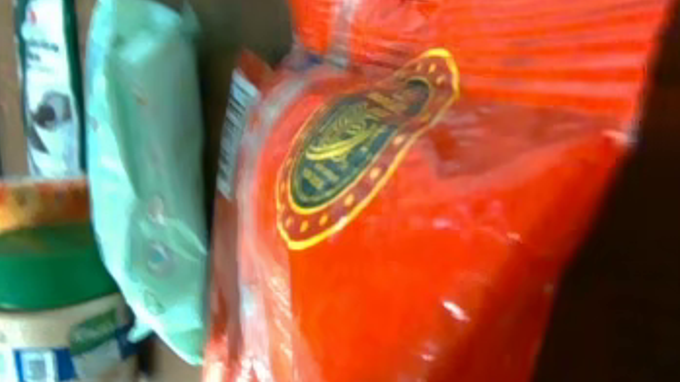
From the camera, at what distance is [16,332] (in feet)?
0.888

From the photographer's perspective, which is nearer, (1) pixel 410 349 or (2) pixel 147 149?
(1) pixel 410 349

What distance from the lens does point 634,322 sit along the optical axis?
0.310ft

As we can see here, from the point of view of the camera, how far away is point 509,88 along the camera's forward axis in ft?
0.315

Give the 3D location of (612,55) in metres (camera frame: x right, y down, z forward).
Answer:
(0.038, -0.019, 0.087)

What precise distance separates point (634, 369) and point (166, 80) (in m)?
0.155

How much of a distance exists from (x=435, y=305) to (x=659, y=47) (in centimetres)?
4.9

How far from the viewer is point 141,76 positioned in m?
0.201

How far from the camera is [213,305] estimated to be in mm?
215

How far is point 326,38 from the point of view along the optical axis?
0.141m

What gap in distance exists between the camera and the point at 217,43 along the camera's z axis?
0.654ft

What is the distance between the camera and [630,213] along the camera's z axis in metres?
0.093

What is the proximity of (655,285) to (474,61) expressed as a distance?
44mm

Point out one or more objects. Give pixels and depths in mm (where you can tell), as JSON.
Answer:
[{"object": "pale green pouch", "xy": [154, 188], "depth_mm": 217}, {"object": "packet", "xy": [425, 248]}, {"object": "green-lidded jar", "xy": [45, 324], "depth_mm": 271}]

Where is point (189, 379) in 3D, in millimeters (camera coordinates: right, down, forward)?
(-62, 78, 264)

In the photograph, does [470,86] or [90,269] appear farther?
[90,269]

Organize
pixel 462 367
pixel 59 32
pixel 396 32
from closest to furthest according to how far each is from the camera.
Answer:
pixel 462 367, pixel 396 32, pixel 59 32

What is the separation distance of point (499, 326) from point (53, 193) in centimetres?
30.1
